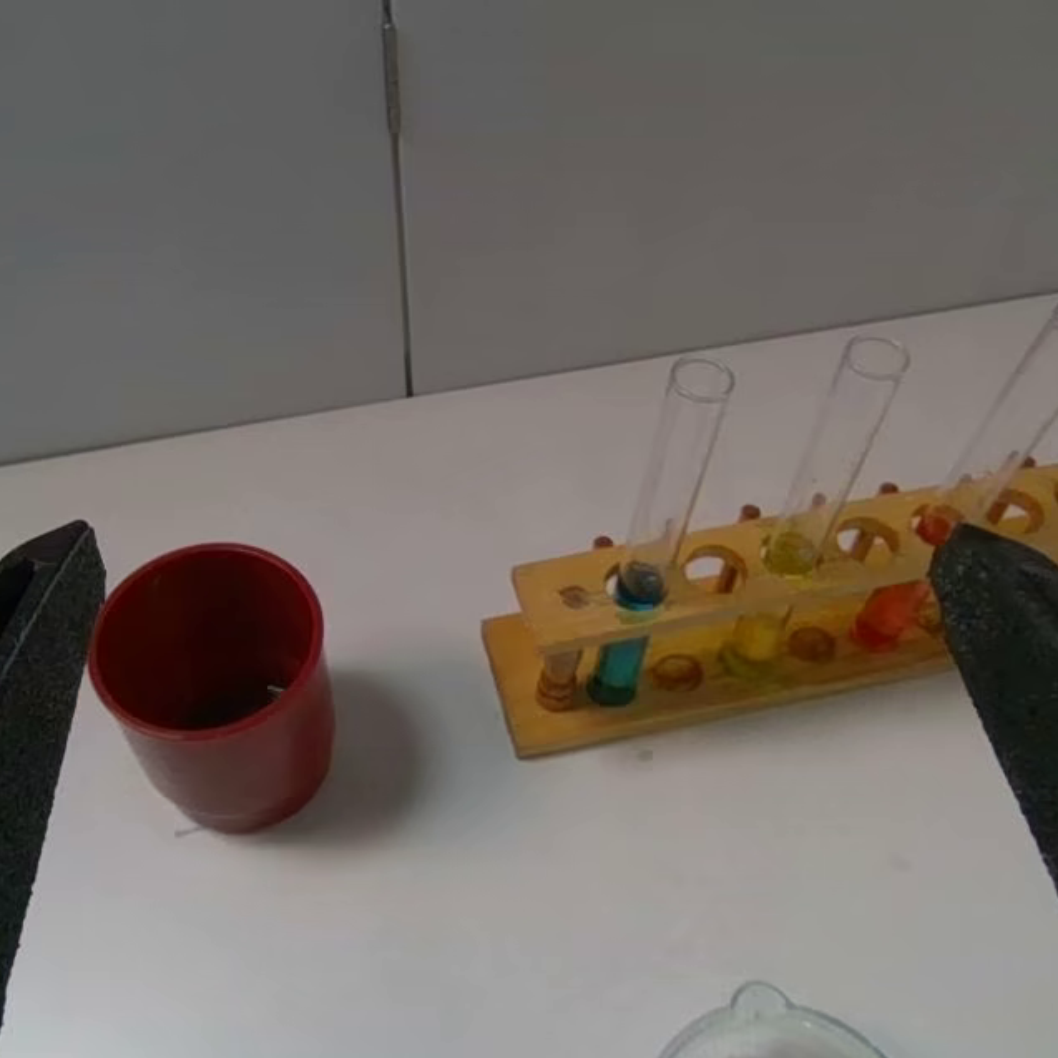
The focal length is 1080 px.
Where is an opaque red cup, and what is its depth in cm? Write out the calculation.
Pixel: (208, 670)
Opposite edges: (154, 558), (304, 804)
Size in pixels = √((304 - 154)² + (804 - 558)²) = 288 px
Actual size ≈ 11.0 cm
Distance from the camera = focal length × actual size / size in pixels = 1080 × 11.0 / 288 = 41.2 cm
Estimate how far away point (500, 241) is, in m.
0.50
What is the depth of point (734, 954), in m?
0.39
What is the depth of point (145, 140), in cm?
42.6
